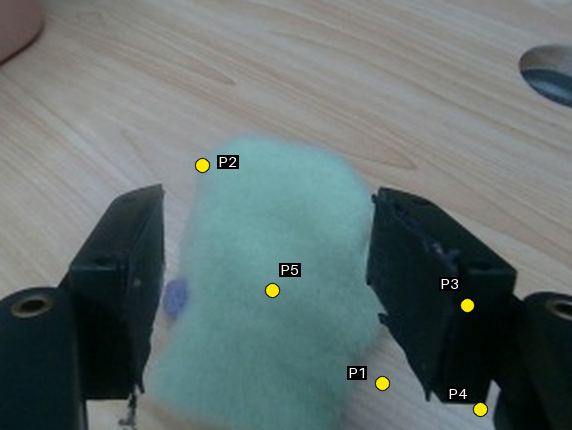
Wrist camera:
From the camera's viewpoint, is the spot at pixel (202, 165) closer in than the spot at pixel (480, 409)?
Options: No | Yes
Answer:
No
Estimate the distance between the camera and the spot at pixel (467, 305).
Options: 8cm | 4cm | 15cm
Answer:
8cm
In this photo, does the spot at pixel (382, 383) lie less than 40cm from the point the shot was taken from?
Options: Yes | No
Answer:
Yes
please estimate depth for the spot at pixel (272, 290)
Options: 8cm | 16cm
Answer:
16cm
